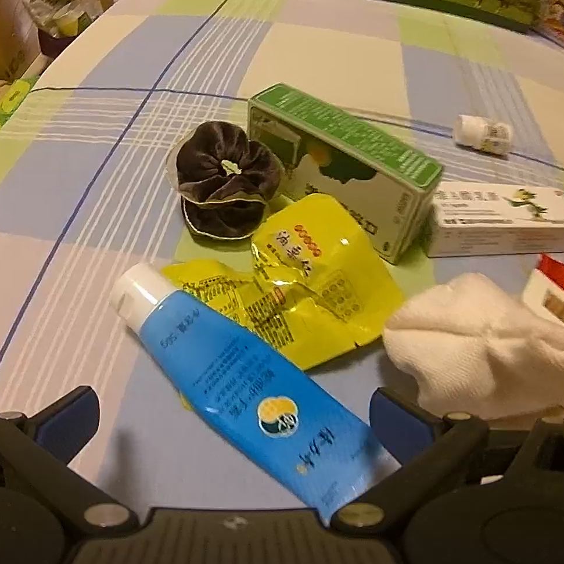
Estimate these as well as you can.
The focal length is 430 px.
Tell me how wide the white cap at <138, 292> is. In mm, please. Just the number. 26
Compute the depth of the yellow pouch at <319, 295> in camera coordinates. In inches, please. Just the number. 7.5
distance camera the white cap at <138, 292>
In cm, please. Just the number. 18.6
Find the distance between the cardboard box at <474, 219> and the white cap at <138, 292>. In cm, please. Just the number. 18.9
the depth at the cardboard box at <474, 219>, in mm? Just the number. 222
